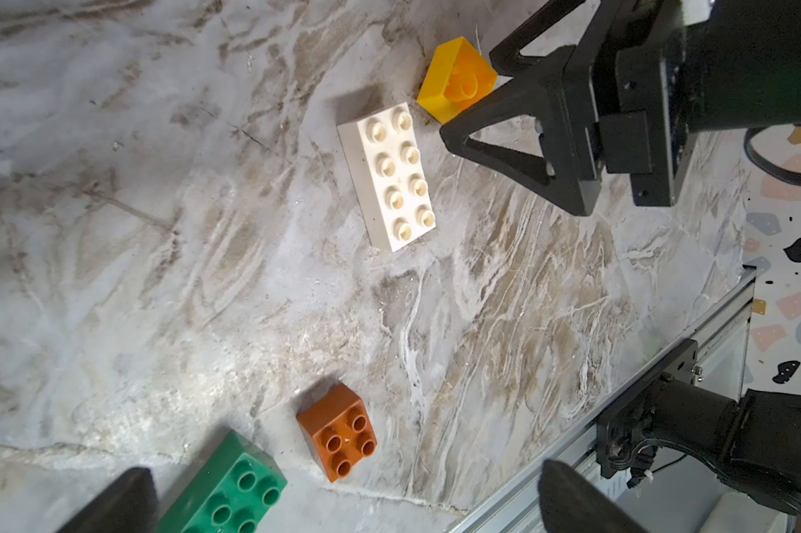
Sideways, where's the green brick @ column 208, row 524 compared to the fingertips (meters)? Best guess: 0.062 meters to the left.
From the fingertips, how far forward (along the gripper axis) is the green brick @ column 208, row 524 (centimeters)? Approx. 4.8 centimeters.
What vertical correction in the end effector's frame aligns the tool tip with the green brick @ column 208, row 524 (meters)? It's 0.093 meters down.
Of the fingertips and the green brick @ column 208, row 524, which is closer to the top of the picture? The fingertips are closer to the top edge than the green brick @ column 208, row 524.
